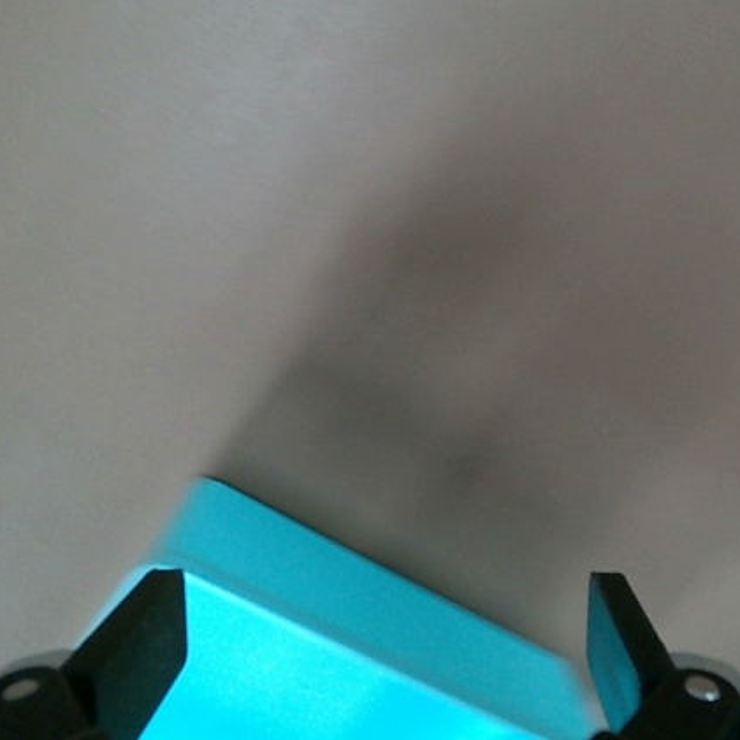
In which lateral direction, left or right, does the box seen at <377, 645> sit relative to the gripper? left
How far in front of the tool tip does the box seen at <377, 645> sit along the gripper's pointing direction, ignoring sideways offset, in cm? 17.8 centimeters
